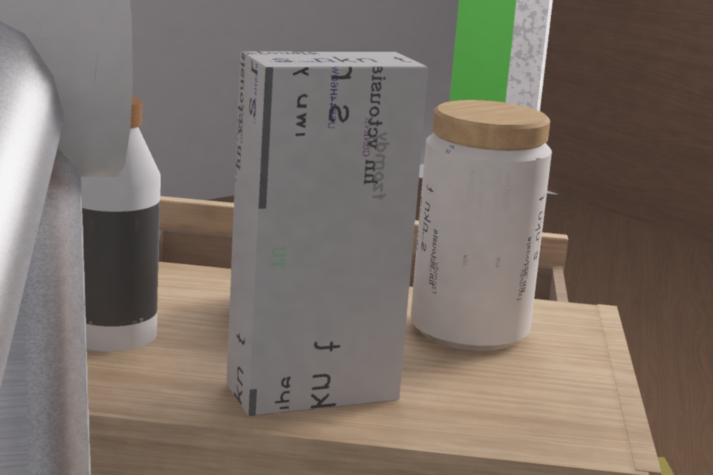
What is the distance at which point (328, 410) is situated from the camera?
0.671 m

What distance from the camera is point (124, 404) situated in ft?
2.169

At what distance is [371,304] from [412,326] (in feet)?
0.434

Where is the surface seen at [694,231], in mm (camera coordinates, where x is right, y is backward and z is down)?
(1265, -4827, -21)

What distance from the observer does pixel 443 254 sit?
745 mm

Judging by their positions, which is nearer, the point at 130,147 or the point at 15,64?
the point at 15,64

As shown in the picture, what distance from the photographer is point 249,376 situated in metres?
0.652

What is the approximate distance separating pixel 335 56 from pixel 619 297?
11.855ft

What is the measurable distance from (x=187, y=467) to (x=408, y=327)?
19.2 centimetres

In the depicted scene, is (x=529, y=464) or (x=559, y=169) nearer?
(x=529, y=464)

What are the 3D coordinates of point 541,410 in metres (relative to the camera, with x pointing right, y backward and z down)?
(0.099, -0.689, 0.093)

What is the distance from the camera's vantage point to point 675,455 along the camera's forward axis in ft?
10.174

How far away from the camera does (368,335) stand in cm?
66.8

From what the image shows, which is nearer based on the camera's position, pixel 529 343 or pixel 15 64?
pixel 15 64

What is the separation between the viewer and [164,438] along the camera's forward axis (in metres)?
0.647

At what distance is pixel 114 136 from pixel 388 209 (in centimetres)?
18.9

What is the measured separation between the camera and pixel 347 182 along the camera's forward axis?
636 millimetres

